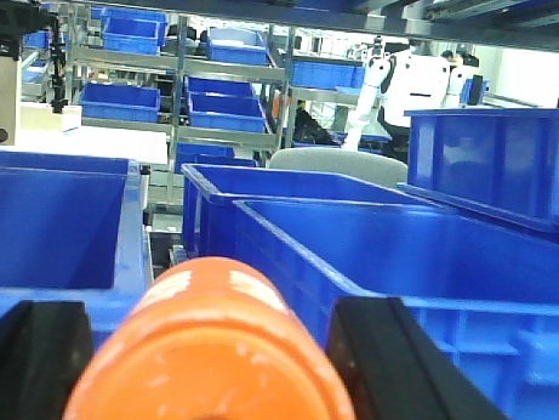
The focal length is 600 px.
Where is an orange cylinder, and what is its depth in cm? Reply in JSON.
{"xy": [211, 390], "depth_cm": 8.8}
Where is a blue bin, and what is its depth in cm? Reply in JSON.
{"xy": [497, 274], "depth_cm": 70.0}
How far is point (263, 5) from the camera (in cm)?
109.0
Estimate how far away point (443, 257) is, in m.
0.779
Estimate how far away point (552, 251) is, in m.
0.625
